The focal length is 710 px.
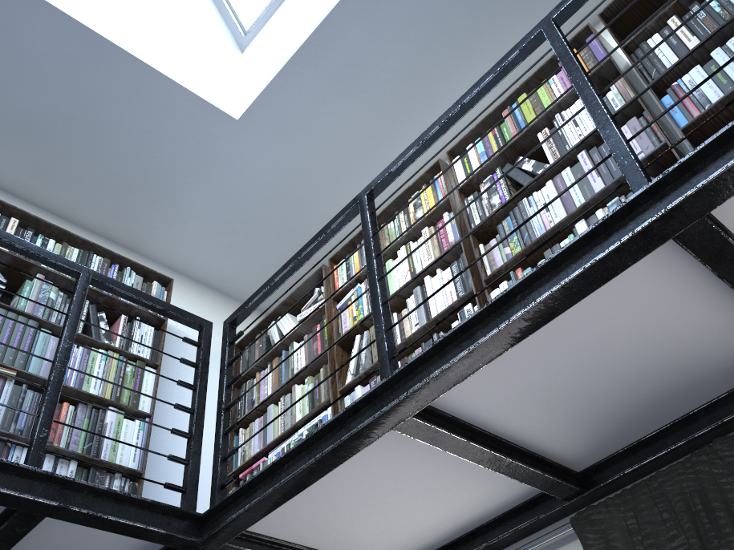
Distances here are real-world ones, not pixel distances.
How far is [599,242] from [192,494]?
160 centimetres

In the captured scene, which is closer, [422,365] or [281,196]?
[422,365]

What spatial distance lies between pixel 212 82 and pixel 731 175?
286cm

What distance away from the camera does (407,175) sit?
397 cm

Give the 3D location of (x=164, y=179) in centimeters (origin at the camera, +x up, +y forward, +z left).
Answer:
(52, 385, 110)

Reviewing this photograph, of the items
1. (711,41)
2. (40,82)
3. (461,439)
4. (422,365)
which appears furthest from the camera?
(40,82)

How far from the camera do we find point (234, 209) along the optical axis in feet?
13.3

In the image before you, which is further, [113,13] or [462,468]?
[113,13]

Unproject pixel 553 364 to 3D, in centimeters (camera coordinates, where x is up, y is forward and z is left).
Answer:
(-24, 192, -50)

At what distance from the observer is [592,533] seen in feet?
7.32

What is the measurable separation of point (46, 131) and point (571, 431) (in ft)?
9.51

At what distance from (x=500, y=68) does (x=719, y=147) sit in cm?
88

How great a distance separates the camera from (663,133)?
2.42 meters

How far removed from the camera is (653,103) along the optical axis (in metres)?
2.81

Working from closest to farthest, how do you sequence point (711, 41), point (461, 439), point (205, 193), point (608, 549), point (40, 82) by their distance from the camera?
point (461, 439) < point (608, 549) < point (711, 41) < point (40, 82) < point (205, 193)

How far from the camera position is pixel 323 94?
355 cm

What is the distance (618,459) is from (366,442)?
89cm

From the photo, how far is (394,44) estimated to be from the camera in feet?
11.1

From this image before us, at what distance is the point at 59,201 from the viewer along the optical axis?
153 inches

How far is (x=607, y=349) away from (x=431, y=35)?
2031 mm

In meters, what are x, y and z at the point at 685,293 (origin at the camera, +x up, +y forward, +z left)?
(-0.04, 1.75, -0.79)

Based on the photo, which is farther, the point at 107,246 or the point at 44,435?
the point at 107,246

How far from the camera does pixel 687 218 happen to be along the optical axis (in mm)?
1456
